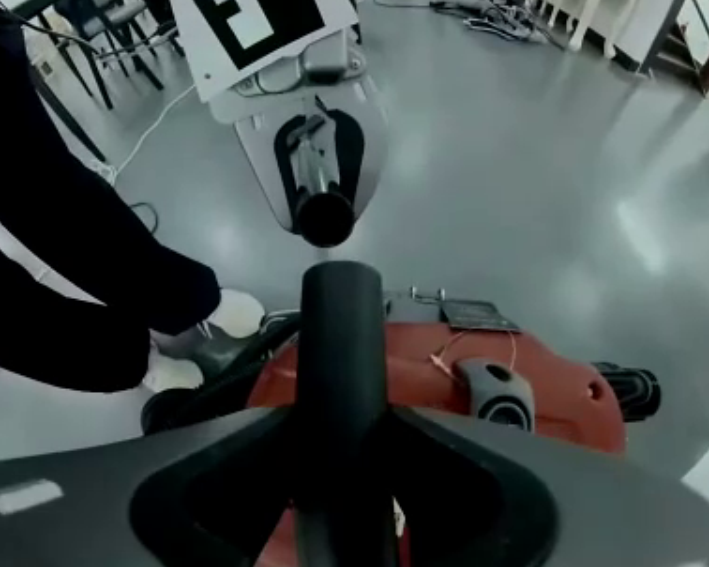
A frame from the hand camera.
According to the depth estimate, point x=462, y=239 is 721 millimeters from the camera.
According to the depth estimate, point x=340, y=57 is 122 millimeters from the camera.
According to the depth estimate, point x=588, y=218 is 733 millimeters from the camera.
